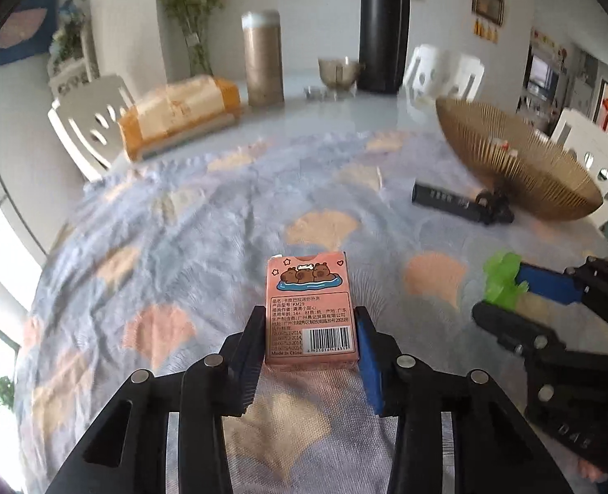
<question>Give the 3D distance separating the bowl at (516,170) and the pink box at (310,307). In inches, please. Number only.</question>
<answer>8.3</answer>
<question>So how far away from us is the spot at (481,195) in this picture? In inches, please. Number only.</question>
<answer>7.5</answer>
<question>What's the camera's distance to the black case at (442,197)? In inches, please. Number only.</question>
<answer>8.1</answer>
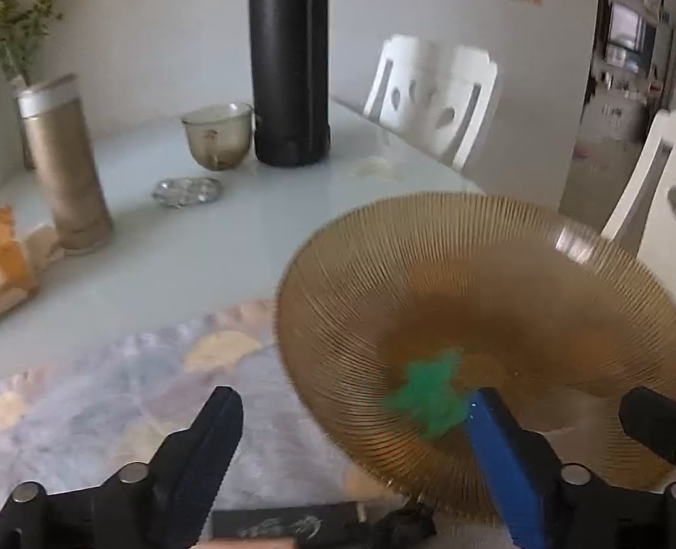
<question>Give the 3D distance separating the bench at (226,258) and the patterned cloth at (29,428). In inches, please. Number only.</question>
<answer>9.3</answer>
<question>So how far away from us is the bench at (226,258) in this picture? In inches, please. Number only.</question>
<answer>14.8</answer>
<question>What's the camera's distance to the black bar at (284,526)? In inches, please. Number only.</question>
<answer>6.7</answer>
